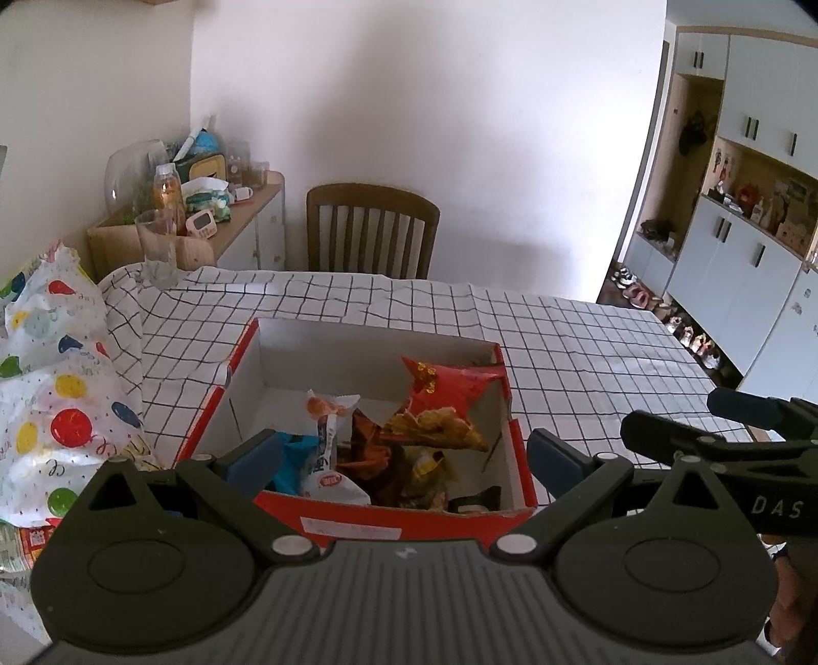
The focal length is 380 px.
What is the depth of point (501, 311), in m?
0.681
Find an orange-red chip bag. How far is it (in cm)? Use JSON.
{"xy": [433, 419], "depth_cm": 33.3}
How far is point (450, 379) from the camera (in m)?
0.346
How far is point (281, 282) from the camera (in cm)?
65.9
